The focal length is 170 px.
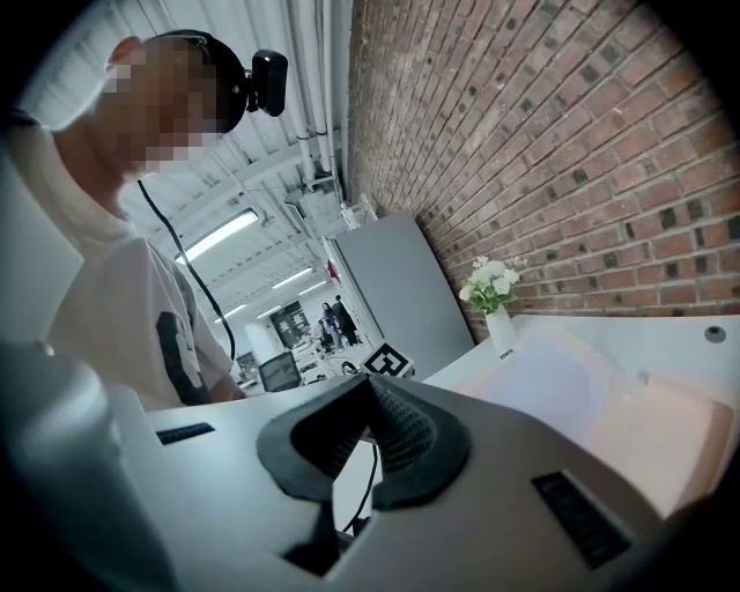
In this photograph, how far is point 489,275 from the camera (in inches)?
15.32

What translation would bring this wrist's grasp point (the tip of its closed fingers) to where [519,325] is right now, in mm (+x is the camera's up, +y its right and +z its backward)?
(-82, 600, -459)

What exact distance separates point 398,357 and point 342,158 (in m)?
2.266

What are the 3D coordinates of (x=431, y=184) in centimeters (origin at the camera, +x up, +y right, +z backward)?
(54.8, 31.4, -78.8)

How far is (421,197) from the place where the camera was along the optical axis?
91.8 centimetres

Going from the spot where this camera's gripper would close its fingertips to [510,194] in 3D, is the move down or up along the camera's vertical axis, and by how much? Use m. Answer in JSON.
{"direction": "up", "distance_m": 0.379}

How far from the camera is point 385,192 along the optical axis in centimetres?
127.9

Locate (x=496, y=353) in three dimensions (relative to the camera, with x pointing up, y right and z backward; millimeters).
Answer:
(-212, 434, -508)

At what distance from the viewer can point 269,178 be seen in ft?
5.824

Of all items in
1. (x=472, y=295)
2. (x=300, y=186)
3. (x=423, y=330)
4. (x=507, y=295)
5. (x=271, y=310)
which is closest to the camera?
(x=507, y=295)

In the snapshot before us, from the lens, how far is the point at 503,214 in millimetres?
518

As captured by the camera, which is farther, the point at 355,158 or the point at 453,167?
the point at 355,158

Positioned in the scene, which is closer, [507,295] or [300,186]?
[507,295]

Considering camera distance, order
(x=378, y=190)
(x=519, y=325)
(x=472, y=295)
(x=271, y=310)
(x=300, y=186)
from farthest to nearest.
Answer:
(x=271, y=310)
(x=300, y=186)
(x=378, y=190)
(x=519, y=325)
(x=472, y=295)

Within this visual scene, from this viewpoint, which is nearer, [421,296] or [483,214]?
[483,214]

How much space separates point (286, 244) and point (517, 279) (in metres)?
3.763

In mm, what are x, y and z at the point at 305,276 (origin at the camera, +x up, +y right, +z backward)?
(314, -1376, -3607)

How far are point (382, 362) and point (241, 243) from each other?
350.3 centimetres

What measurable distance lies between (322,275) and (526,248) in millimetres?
3550

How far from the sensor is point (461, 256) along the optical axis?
2.794ft

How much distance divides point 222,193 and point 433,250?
216.9 centimetres

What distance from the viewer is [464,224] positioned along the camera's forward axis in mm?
733

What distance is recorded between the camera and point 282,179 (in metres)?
1.912

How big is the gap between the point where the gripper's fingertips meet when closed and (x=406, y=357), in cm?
17.2

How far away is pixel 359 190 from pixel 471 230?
151.2 centimetres

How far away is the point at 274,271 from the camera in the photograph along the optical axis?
3489mm

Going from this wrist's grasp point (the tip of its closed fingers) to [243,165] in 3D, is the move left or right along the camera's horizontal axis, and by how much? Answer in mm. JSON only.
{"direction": "left", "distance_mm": 1359}
